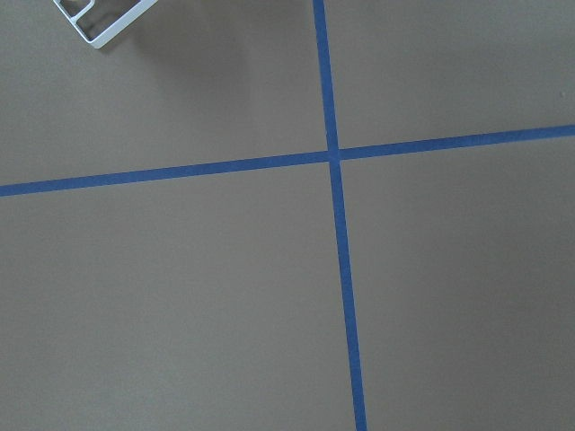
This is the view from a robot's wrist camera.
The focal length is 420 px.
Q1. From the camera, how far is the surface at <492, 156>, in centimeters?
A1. ~36.8 cm

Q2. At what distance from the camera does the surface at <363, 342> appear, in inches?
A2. ~14.8 in

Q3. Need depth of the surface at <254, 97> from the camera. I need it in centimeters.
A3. ~37.4 cm

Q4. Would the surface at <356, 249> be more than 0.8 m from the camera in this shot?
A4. no

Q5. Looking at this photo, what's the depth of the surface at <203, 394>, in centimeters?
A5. ~38.2 cm

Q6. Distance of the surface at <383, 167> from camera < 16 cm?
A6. no

